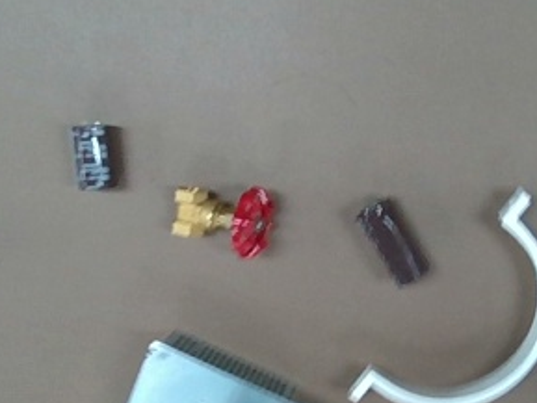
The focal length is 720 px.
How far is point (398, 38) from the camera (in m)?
0.504
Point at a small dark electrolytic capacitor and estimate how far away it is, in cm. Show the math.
Pixel: (93, 158)
Edges: (94, 123), (94, 190)
Size in the image = 190 - 123 = 67 px
Actual size ~ 4.8 cm
Distance from the camera = focal length * actual size / size in the image = 720 * 4.8 / 67 = 51.6 cm
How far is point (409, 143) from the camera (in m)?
0.523
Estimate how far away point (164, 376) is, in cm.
55.2
